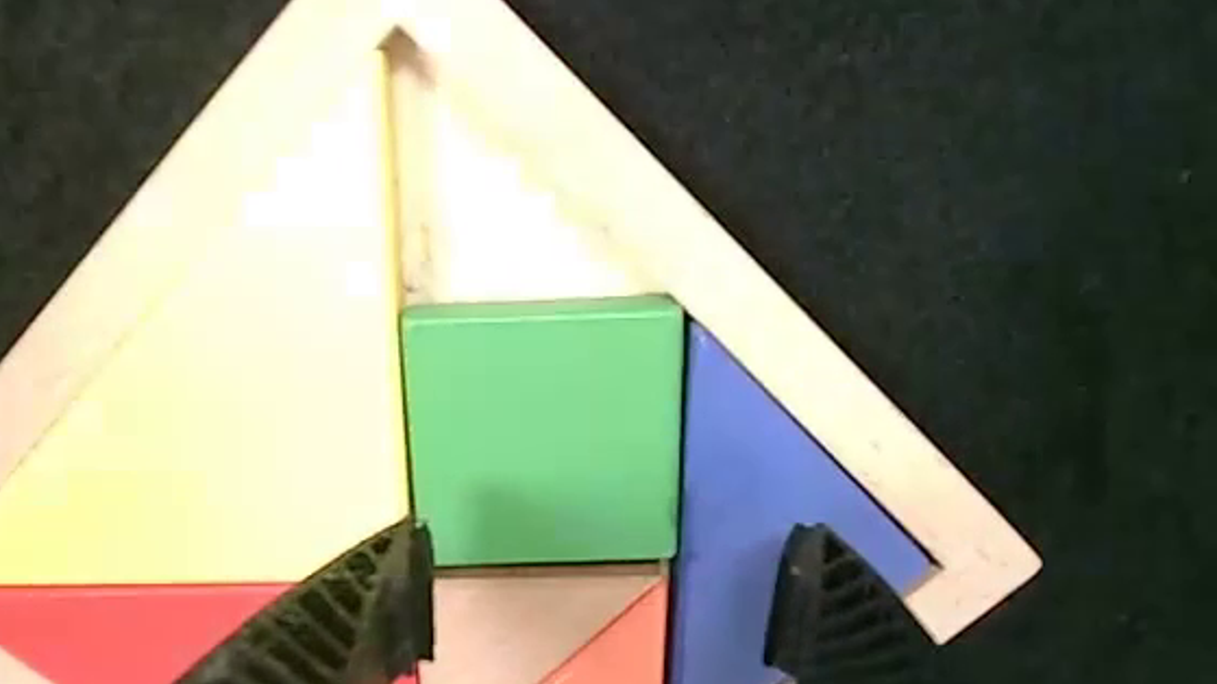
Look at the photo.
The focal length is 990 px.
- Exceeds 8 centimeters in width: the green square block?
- nope
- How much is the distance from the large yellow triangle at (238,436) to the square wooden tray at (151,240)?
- Best guess: 2.8 centimeters.
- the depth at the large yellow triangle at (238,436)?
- Close to 13.6 centimeters.
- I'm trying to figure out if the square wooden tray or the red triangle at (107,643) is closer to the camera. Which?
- The nearer one is the square wooden tray.
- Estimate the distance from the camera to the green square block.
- 13.6 centimeters, roughly.
